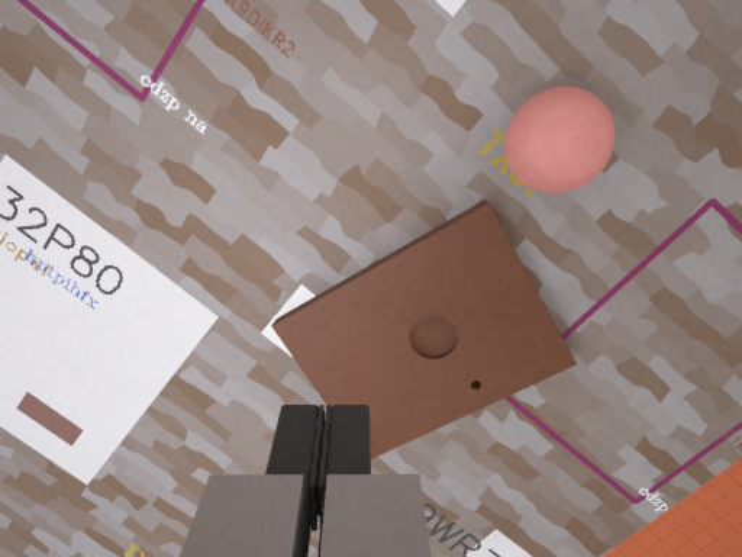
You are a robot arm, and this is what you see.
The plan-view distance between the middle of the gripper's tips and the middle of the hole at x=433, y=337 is 4.1cm.
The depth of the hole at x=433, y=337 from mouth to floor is 0.5cm.
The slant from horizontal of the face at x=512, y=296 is 0 deg.
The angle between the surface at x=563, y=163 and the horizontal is 23 deg.
